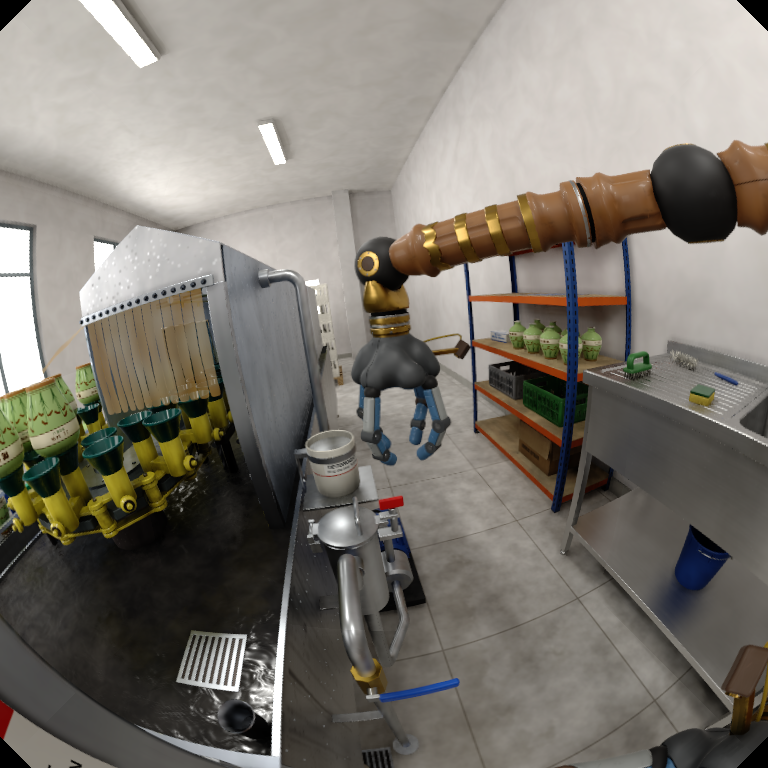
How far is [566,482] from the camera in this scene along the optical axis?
155.9 centimetres

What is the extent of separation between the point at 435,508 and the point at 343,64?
377.7 centimetres

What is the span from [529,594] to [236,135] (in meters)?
4.935

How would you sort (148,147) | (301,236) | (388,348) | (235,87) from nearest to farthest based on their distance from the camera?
(388,348)
(235,87)
(148,147)
(301,236)

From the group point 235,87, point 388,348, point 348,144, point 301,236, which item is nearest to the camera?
point 388,348

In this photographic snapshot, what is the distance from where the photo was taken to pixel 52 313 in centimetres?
216.4

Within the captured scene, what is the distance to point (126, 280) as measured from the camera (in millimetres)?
490

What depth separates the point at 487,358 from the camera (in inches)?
123.16

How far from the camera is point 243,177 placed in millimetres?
3992

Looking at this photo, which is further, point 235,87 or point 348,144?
point 348,144

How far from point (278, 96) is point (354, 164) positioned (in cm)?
240.6

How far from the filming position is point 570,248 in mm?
1101

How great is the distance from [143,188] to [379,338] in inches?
209.78

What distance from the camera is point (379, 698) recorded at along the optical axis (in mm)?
258

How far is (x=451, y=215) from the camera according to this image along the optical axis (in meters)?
3.267

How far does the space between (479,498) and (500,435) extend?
0.683 metres

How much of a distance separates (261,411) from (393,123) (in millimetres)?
4265

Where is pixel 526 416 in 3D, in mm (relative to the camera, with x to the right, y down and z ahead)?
(843, 192, 1722)

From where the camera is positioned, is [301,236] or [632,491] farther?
[301,236]

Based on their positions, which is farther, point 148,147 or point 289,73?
point 148,147

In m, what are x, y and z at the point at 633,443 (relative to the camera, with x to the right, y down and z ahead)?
(0.777, 0.185, 0.751)

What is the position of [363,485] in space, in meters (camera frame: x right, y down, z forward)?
(-0.051, 0.251, 0.748)

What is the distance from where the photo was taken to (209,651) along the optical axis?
33.9cm
